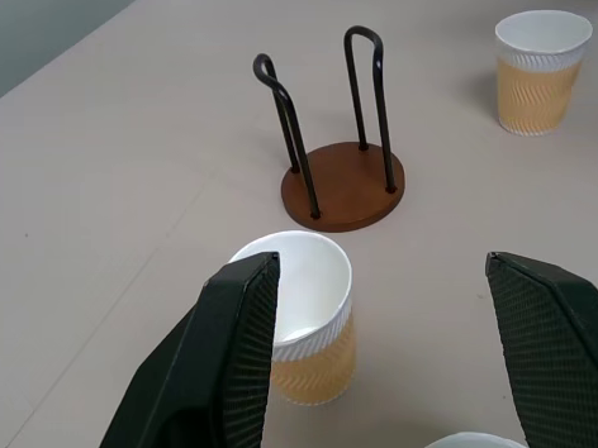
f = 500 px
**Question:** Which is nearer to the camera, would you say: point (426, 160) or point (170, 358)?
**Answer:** point (170, 358)

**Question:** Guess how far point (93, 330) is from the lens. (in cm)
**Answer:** 36.7 cm

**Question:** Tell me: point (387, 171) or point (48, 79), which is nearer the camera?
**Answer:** point (387, 171)

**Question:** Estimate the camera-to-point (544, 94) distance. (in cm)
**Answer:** 37.9 cm

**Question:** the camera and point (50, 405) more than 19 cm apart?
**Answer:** yes

